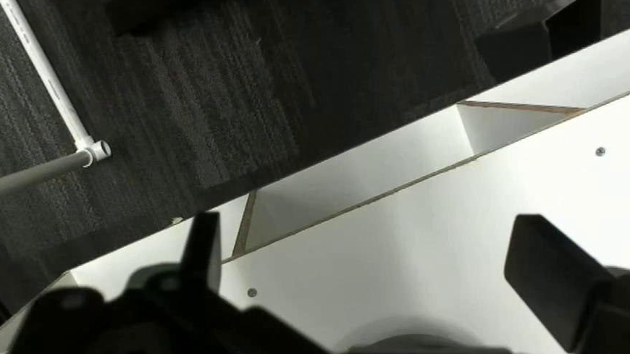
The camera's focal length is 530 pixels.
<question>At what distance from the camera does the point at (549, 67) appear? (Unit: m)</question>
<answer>0.764 m</answer>
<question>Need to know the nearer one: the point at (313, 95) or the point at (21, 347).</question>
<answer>the point at (21, 347)</answer>
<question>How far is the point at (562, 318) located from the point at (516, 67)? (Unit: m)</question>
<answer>1.115 m</answer>
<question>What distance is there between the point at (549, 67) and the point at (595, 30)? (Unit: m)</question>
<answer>0.387 m</answer>
